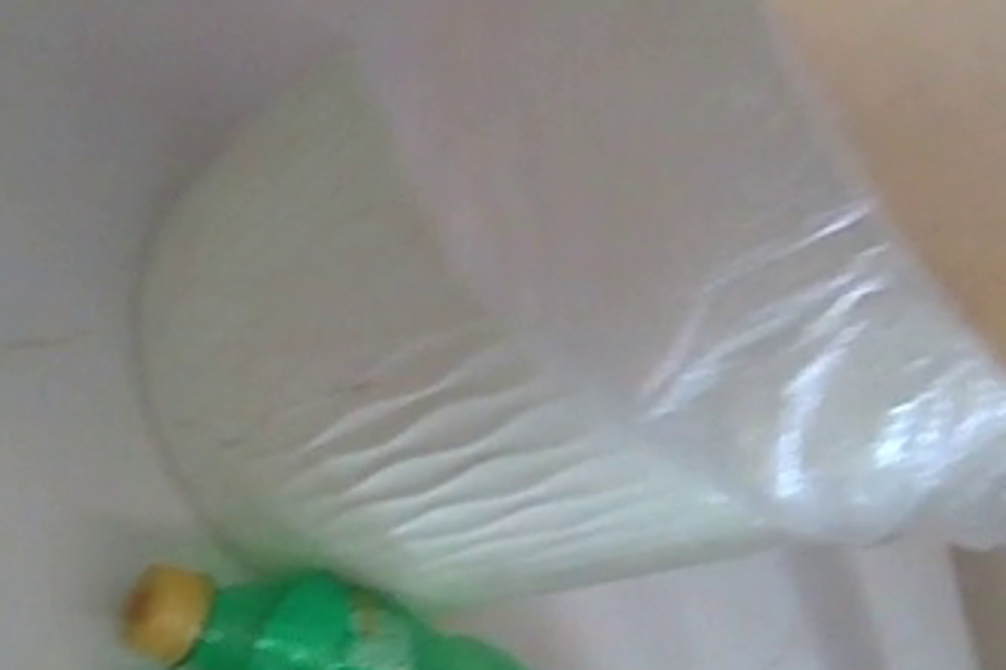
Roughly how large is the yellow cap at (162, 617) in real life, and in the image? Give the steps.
True size ≈ 2.8 cm
Opposite edges: (145, 653), (185, 572)
Size in the image = √((185 - 145)² + (653 - 572)²) = 90 px
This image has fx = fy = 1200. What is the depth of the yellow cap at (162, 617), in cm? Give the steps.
Depth = focal length × true size / size in the image = 1200 × 2.8 / 90 = 37.3 cm
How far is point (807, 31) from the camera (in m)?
0.477
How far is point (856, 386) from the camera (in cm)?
25.8
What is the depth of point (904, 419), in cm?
26.0
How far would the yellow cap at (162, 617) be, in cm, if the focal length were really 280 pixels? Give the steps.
Depth = focal length × true size / size in the image = 280 × 2.8 / 90 = 8.7 cm
